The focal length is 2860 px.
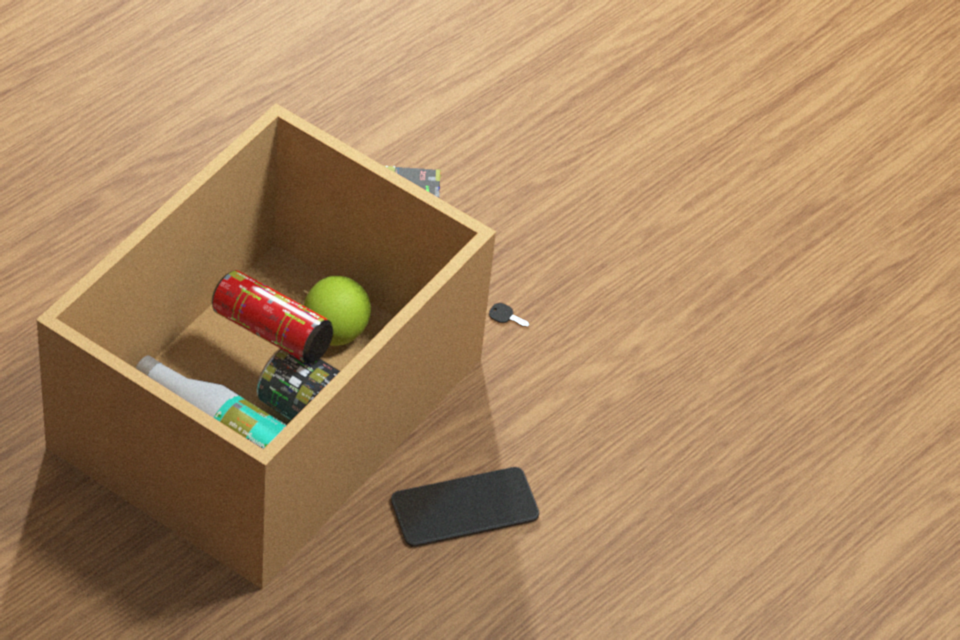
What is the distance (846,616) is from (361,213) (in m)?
0.692

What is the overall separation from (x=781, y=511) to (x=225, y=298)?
0.652 m

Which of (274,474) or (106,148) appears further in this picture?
(106,148)

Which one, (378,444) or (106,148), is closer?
(378,444)

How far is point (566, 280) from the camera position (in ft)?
10.913

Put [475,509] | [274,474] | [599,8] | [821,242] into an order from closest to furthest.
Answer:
1. [274,474]
2. [475,509]
3. [821,242]
4. [599,8]

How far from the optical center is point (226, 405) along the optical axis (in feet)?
10.149

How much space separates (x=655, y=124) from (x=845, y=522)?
61.7 cm

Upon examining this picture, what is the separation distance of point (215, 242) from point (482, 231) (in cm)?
31.9

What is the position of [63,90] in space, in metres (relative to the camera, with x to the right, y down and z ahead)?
(-0.505, -0.278, 3.461)

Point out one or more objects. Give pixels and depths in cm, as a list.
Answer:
- key (504, 314): 328.2 cm

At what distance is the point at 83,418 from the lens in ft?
9.915

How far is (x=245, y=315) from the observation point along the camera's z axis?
311.0 centimetres

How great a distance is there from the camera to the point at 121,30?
3.534m

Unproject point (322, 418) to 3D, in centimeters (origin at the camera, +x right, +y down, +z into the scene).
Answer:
(-16.1, 10.1, 291.9)

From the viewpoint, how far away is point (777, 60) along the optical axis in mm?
3585

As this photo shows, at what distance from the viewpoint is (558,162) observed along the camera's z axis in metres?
3.445

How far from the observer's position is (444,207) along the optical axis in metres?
3.089
